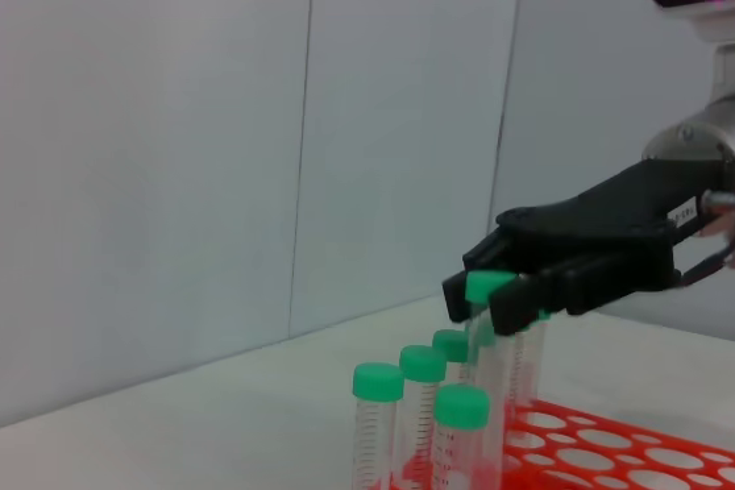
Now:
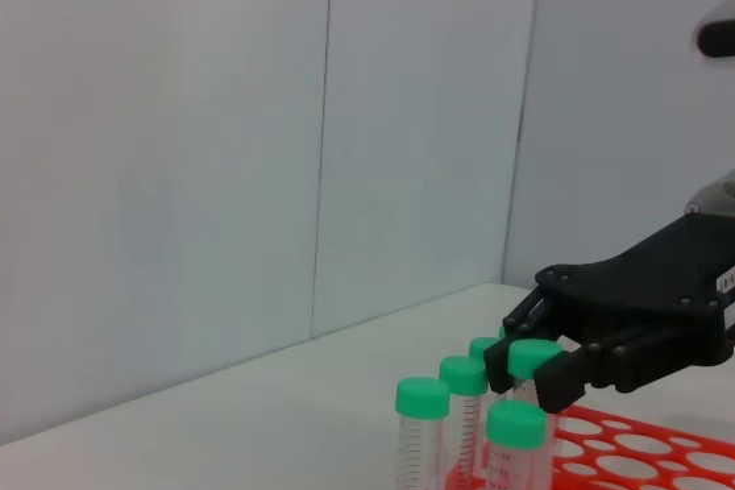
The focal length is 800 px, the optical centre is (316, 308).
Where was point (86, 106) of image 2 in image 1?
[71, 100]
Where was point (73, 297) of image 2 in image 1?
[53, 286]
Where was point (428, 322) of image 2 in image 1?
[407, 323]
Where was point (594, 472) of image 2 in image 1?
[552, 462]
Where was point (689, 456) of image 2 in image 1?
[647, 451]
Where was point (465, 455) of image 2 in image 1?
[422, 439]
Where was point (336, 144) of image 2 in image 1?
[318, 146]
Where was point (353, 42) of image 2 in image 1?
[337, 48]
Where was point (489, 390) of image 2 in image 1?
[446, 376]
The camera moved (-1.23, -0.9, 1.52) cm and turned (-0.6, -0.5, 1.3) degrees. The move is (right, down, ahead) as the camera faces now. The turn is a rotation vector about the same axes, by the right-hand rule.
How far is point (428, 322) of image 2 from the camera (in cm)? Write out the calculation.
Match in image 1: (407, 323)
Lens distortion: small
Corrected for the turn = (407, 323) rotated by (0.6, 0.5, -1.3) degrees = (414, 312)
Parallax in x = 414 − 428 = -14 px
Pixels from centre = 414 − 316 = 98 px
Depth = (focal length × move right − pixels from centre × move ahead) / parallax = (800 × (-1.23) − 98 × 1.52) / (-14) = (-984 − 148.96) / (-14) = -1132.96 / (-14) = 80.9 cm
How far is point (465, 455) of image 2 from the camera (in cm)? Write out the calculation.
Match in image 1: (422, 439)
Lens distortion: small
Corrected for the turn = (422, 439) rotated by (0.6, 0.5, -1.3) degrees = (432, 428)
Parallax in x = 432 − 465 = -33 px
Pixels from centre = 432 − 316 = 116 px
Depth = (focal length × move right − pixels from centre × move ahead) / parallax = (800 × (-1.23) − 116 × 1.52) / (-33) = (-984 − 176.32) / (-33) = -1160.32 / (-33) = 35.2 cm
